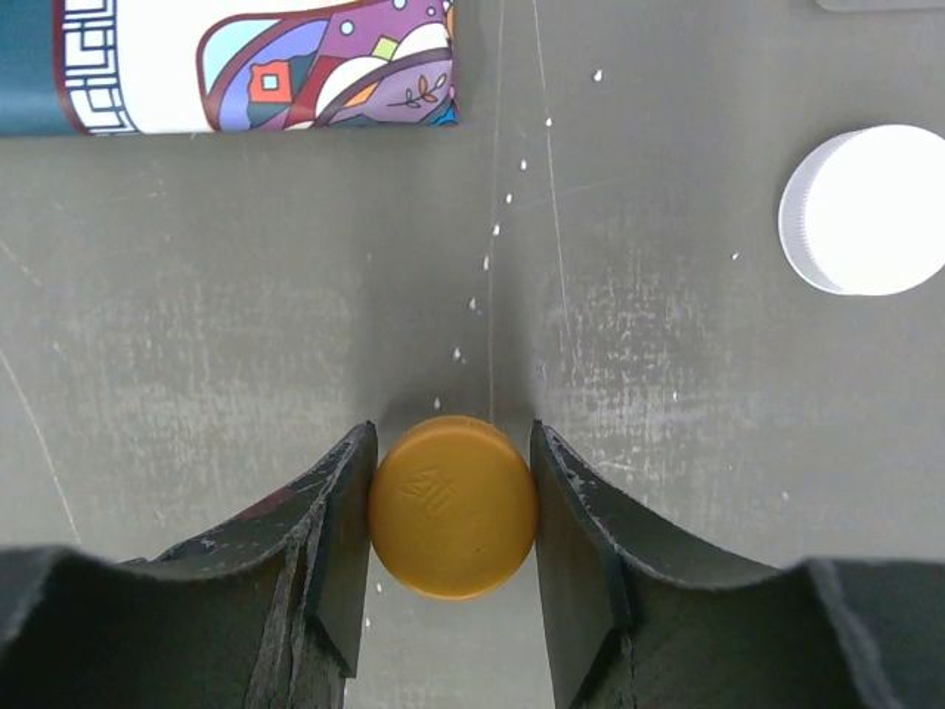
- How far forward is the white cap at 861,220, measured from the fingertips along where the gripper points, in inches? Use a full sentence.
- The approach depth from the fingertips to the white cap at 861,220 is about 1.3 in.
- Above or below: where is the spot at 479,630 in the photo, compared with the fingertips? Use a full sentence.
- The spot at 479,630 appears below the fingertips in the photo.
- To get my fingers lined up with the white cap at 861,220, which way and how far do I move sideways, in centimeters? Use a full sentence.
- Measured sideways from the fingers, the position of the white cap at 861,220 is 9.7 cm to the right.
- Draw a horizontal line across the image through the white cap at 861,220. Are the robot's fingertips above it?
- No.
